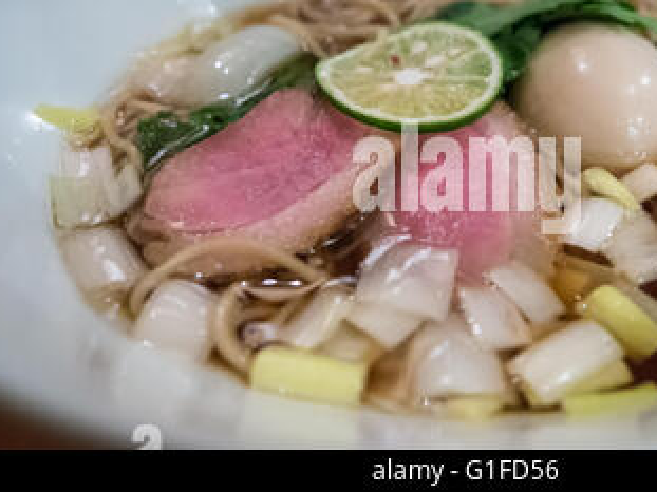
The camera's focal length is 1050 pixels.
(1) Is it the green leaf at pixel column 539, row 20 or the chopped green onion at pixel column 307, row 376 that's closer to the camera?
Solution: The chopped green onion.
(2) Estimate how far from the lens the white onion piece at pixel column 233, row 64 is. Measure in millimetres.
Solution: Approx. 265 millimetres.
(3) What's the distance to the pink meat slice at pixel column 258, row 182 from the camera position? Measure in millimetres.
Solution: Approx. 225 millimetres.
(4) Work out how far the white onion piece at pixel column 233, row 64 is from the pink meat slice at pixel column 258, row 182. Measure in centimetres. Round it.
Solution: Approx. 5 centimetres.
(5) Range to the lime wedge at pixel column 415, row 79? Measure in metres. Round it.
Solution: Approx. 0.24 metres.
